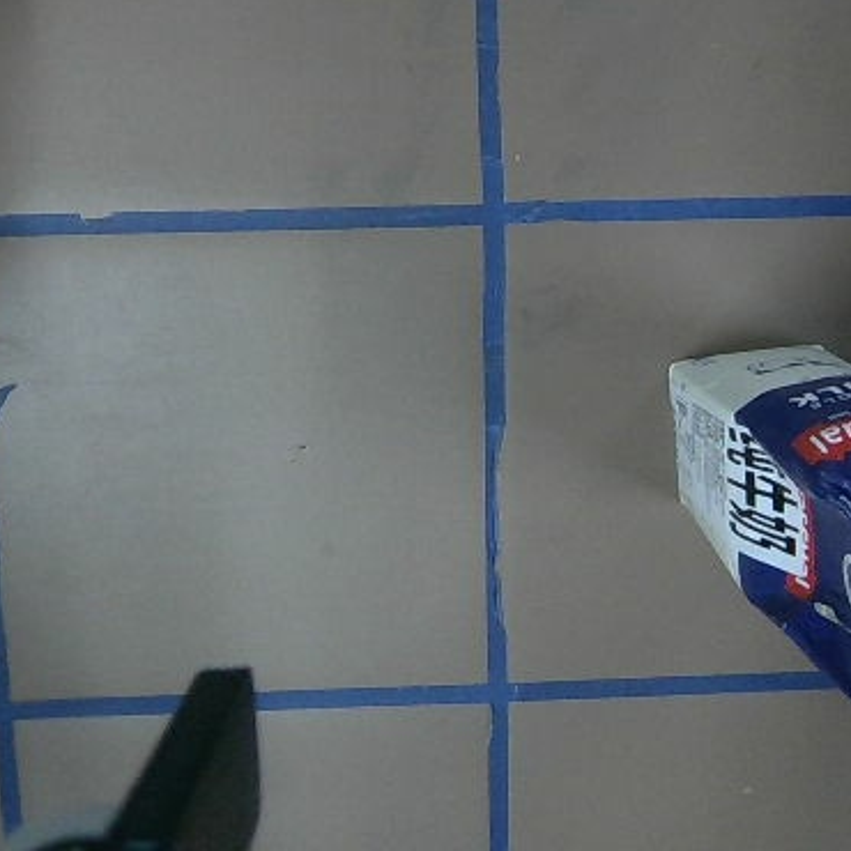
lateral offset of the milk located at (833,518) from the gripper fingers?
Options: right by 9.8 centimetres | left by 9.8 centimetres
right by 9.8 centimetres
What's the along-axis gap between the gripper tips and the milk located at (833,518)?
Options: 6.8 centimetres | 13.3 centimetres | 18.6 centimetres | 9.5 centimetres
18.6 centimetres
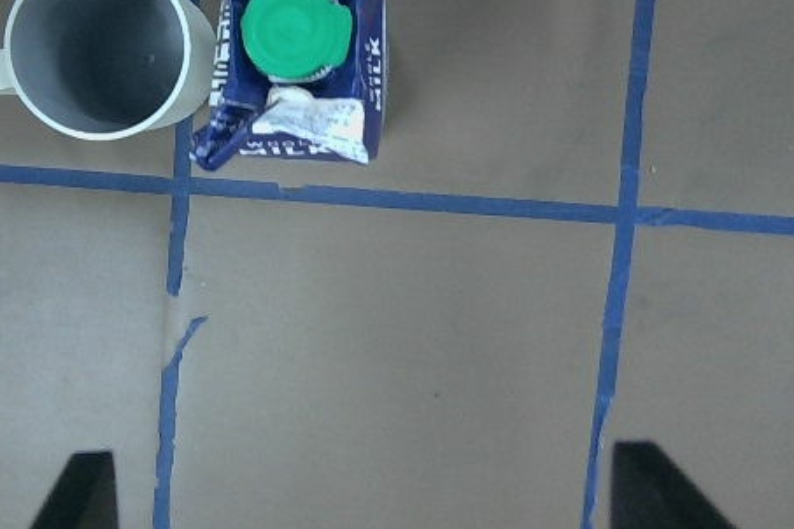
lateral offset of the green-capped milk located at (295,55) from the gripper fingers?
left by 1.3 centimetres
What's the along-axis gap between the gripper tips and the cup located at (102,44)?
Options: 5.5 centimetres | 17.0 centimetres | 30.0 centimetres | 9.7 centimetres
30.0 centimetres
